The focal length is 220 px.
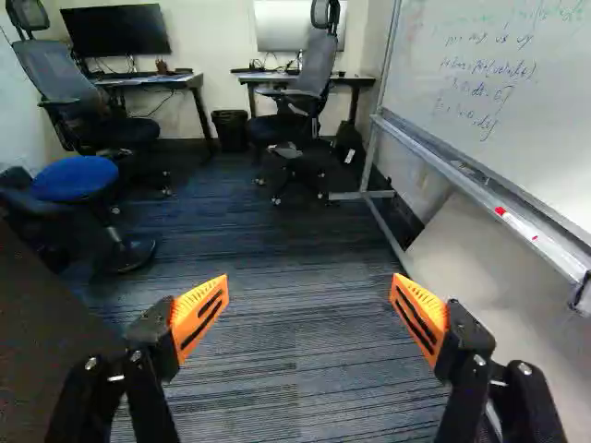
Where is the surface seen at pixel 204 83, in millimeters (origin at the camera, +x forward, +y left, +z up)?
(2298, 1046, 1551)

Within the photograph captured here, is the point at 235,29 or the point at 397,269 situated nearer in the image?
the point at 397,269

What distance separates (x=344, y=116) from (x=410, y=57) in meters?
1.74

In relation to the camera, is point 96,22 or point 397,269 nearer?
point 397,269

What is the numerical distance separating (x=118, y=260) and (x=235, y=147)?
1.78m

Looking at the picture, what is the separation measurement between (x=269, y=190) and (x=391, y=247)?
1113mm

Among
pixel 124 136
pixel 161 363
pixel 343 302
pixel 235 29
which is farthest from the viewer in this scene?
pixel 235 29

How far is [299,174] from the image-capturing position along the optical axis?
2001mm

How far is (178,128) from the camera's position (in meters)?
2.58

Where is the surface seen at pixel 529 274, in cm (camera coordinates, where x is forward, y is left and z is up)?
(69.0, -72.3, -14.0)

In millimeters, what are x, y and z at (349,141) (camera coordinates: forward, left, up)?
(2294, -473, 932)

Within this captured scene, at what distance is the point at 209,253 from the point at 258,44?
6.595ft

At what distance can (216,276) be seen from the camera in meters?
1.23

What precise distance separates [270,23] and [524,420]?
2709mm

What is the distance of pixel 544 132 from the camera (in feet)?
1.65

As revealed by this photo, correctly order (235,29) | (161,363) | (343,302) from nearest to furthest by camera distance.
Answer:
(161,363)
(343,302)
(235,29)

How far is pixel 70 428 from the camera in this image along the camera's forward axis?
7.3 cm

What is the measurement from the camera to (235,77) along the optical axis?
2280 millimetres

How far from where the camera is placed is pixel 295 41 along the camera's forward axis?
2048mm

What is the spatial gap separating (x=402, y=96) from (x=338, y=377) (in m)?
1.33

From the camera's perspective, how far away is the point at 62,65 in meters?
1.40

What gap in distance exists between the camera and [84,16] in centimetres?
169.8
